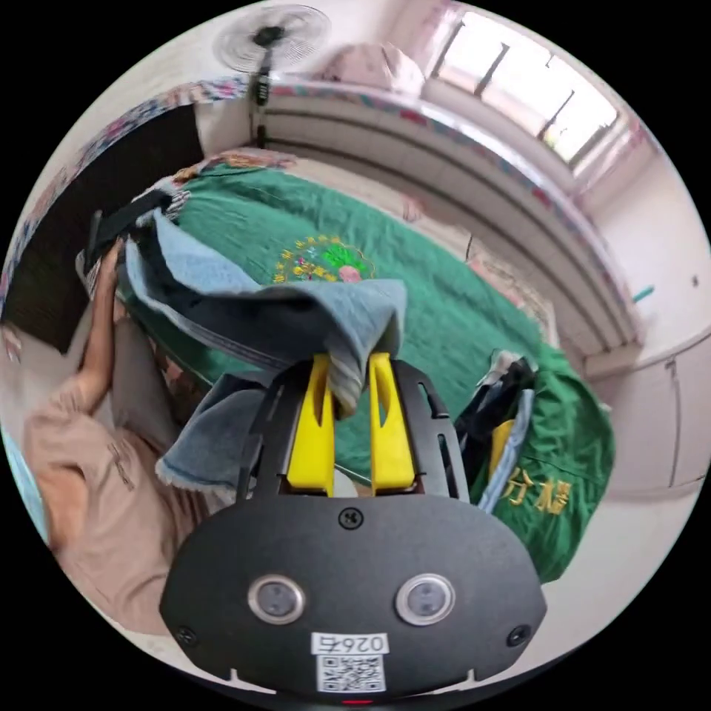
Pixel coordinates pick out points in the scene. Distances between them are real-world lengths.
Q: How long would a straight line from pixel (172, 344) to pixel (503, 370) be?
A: 41.1 inches
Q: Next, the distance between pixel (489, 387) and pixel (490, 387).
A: 0.2 inches
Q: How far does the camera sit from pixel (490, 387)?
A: 23.0 inches
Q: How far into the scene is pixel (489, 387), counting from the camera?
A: 23.2 inches
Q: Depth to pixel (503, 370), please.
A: 23.9 inches
